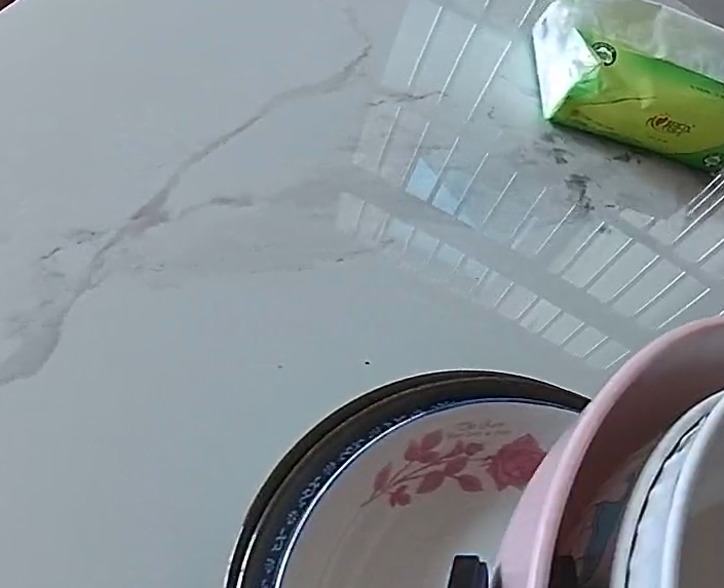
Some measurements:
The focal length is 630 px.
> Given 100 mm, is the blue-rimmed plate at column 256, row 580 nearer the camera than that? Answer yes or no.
No.
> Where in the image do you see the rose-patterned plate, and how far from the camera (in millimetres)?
column 405, row 539, 186 mm
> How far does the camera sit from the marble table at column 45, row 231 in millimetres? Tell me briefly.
Roughly 259 mm.
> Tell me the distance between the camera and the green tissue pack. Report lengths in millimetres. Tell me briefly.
Approximately 332 mm.
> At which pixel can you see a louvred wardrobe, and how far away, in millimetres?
I can't answer that: there isn't a louvred wardrobe in the photo.
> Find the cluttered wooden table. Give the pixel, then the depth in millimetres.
No cluttered wooden table in view, so I can't say.
